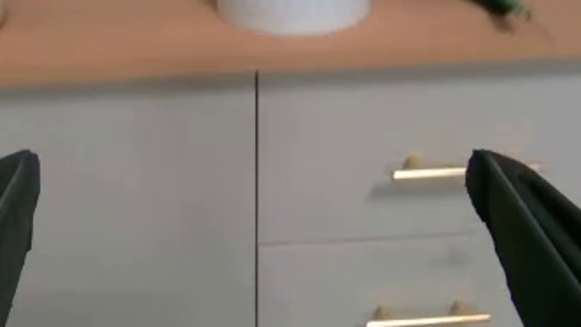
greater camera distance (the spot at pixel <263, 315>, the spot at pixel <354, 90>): The spot at pixel <263, 315>
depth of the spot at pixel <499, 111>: 0.534 metres
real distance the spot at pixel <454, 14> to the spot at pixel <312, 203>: 0.210 metres
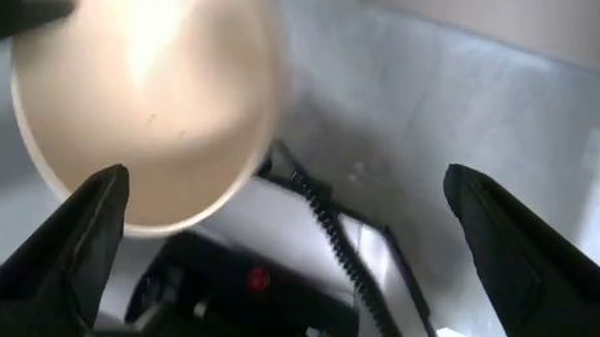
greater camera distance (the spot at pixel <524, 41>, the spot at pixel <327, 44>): The spot at pixel <327, 44>
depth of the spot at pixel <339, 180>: 0.753 metres
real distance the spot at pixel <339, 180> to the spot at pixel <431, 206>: 0.157 metres
